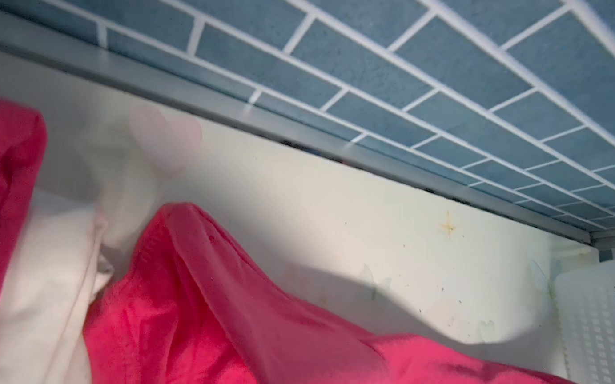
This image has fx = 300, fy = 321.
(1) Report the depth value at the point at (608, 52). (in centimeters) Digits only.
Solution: 23.2
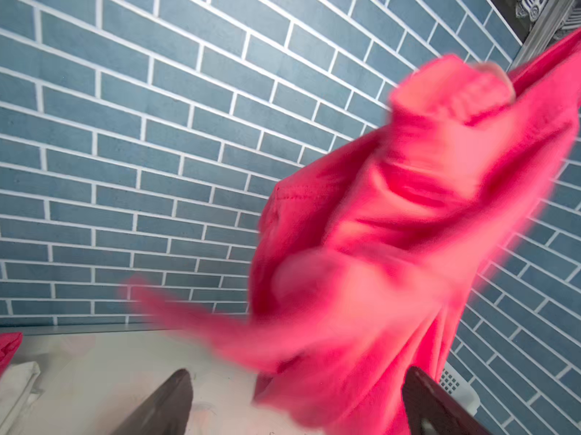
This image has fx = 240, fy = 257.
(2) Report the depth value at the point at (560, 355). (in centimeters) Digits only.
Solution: 48.6
